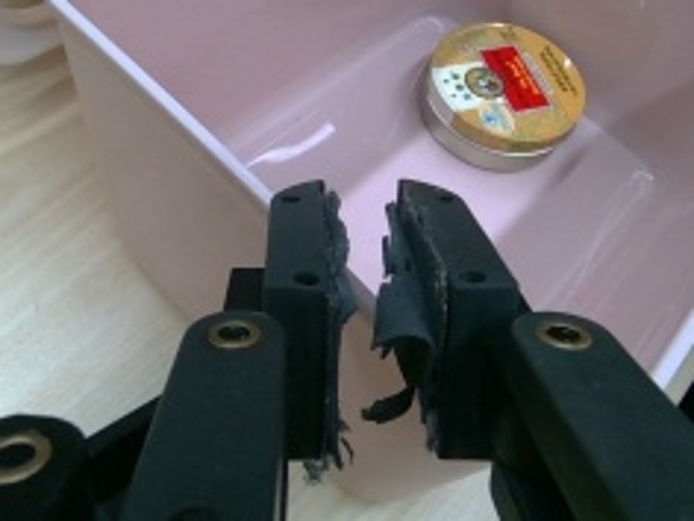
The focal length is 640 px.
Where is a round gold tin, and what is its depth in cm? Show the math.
Location: (504, 86)
Edges: (424, 97), (583, 97)
Apparent span = 583 − 424 = 159 px
Physical span ≈ 7.1 cm
Distance = focal length × physical span / apparent span = 640 × 7.1 / 159 = 28.6 cm
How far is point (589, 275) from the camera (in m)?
0.264
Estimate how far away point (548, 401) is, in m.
0.061
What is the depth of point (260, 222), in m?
0.110
